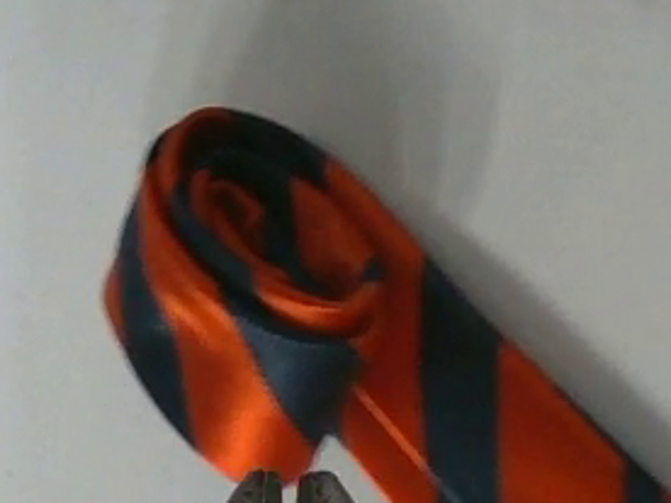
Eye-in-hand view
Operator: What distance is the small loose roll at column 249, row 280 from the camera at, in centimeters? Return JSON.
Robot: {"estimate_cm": 19.6}
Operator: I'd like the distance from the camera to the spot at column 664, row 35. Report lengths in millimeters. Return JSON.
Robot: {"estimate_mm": 183}
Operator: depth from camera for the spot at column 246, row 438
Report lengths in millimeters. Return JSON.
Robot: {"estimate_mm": 208}
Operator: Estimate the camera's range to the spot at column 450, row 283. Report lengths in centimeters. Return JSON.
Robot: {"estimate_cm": 21.5}
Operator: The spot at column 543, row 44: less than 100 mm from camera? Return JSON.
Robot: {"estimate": false}
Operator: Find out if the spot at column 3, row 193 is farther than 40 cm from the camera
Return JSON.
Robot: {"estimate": false}
